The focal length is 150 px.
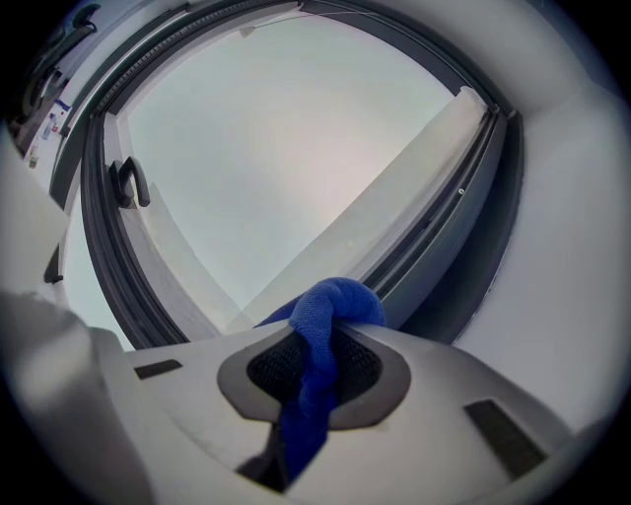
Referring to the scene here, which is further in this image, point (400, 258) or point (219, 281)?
point (219, 281)

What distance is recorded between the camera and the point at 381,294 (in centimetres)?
11.1

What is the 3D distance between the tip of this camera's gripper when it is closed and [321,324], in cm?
2.5

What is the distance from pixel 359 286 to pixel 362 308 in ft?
0.050

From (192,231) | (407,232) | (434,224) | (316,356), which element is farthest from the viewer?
(192,231)

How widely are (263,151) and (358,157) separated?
126 millimetres

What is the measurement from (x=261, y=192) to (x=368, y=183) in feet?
0.449

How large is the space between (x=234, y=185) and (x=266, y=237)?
0.265 ft

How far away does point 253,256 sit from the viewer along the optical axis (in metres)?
0.173

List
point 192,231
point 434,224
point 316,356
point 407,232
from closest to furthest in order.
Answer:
point 316,356, point 434,224, point 407,232, point 192,231

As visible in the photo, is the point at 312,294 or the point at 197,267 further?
the point at 197,267

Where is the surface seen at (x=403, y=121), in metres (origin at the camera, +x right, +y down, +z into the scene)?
(0.144, -0.212, 0.183)

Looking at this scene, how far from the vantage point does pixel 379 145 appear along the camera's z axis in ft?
0.593

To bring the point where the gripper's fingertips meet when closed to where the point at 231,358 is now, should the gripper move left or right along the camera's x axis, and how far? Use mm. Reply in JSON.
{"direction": "left", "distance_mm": 30}

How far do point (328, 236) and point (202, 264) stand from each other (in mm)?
170

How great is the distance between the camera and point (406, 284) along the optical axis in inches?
4.02

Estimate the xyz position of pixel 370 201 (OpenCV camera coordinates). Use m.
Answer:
(0.068, -0.060, 0.181)

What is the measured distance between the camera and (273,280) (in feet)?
0.577

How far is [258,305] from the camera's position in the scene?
0.175m

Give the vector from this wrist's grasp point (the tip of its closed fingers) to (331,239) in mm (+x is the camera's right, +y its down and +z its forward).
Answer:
(24, -64, 72)

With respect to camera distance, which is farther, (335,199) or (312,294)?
(335,199)

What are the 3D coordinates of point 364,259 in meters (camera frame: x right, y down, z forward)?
(0.055, 0.014, 0.170)

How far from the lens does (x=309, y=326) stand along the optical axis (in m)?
0.083

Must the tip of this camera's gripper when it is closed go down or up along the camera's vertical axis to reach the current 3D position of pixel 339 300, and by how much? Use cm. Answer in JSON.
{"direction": "up", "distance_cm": 1.9}

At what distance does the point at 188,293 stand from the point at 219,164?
0.185 m

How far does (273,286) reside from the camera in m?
0.176

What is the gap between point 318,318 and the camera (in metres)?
0.085
